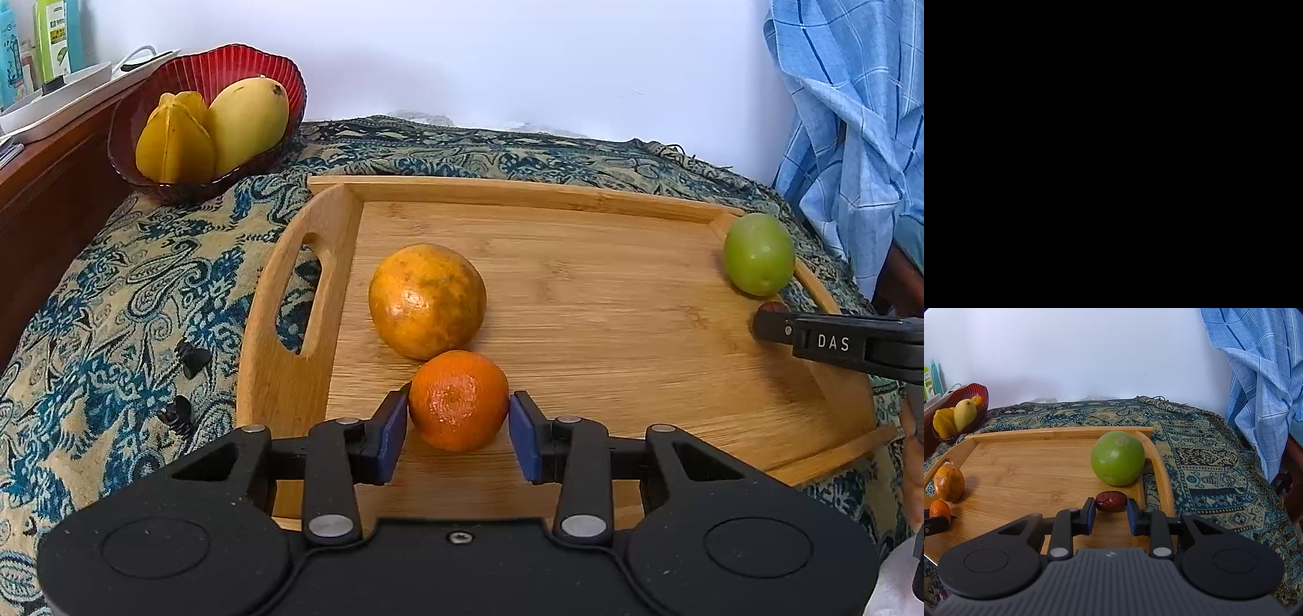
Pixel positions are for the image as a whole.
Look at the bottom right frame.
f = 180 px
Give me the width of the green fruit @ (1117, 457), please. 2.2 inches
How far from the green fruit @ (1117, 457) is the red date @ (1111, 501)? 1.8 inches
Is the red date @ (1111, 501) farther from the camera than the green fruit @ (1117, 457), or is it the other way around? The green fruit
